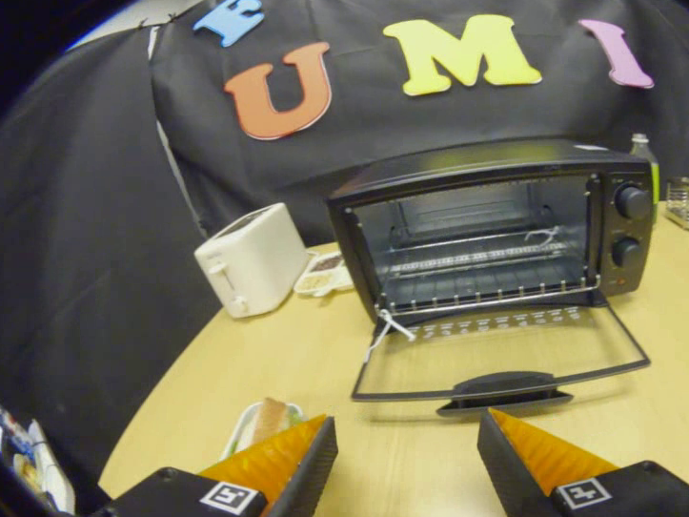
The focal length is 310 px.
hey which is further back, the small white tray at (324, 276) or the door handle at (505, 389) small white tray
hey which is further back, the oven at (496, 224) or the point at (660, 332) oven at (496, 224)
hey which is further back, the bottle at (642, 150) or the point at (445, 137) point at (445, 137)
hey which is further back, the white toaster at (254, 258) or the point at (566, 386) white toaster at (254, 258)
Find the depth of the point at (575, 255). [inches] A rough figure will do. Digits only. 11
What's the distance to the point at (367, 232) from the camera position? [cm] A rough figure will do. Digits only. 33
